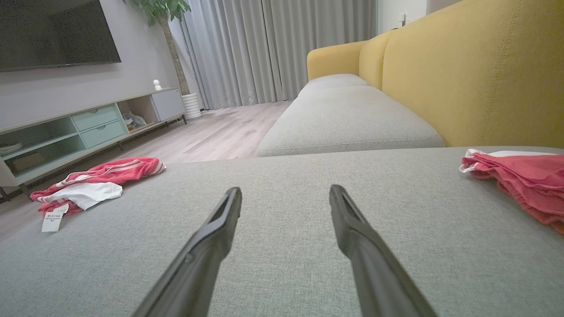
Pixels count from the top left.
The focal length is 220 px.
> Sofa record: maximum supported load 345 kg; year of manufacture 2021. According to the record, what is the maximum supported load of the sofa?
345 kg
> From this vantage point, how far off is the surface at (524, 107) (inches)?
From where the picture was taken, the surface at (524, 107) is about 17.3 inches away.
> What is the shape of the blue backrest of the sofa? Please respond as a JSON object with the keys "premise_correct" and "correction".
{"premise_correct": false, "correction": "The backrest of the sofa is yellow, not blue."}
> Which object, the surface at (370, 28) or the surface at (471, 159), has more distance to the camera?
Between the surface at (370, 28) and the surface at (471, 159), the more distant from the lens is the surface at (370, 28).
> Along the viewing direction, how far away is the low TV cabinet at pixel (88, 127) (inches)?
Seen from the camera, the low TV cabinet at pixel (88, 127) lies at a depth of 71.5 inches.
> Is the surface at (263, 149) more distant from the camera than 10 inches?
Yep
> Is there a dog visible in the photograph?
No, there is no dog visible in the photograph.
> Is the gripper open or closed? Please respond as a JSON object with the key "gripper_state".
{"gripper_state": "open"}
